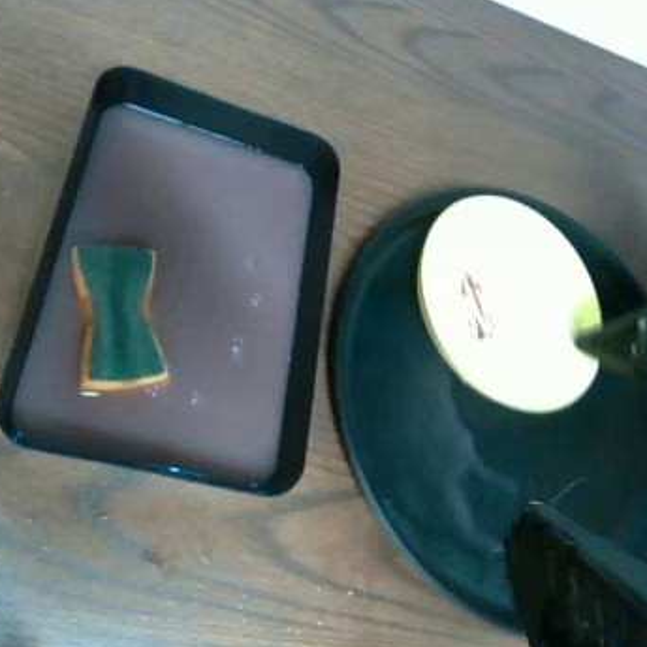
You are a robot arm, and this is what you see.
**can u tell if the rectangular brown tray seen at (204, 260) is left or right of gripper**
left

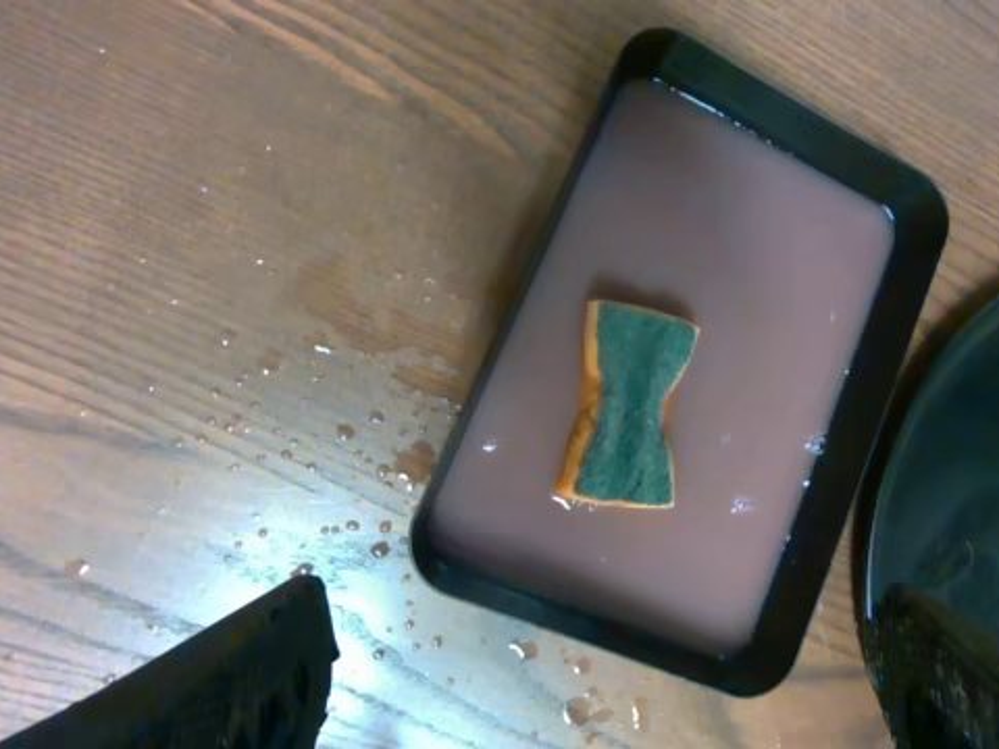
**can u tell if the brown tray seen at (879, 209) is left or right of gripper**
right

